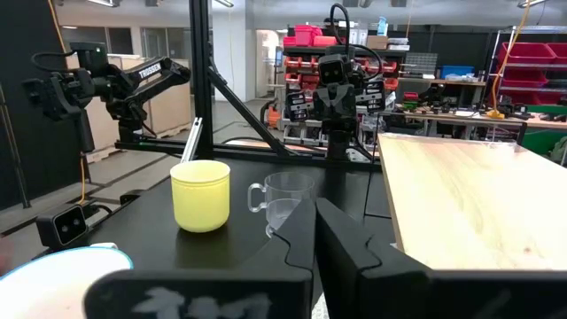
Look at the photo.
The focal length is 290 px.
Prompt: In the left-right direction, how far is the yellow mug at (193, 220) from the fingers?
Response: 14.6 cm to the left

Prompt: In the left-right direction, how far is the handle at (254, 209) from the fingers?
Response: 5.9 cm to the left

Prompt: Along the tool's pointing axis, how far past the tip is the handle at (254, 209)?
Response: approx. 28.9 cm

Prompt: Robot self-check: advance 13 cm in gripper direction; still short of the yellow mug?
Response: yes

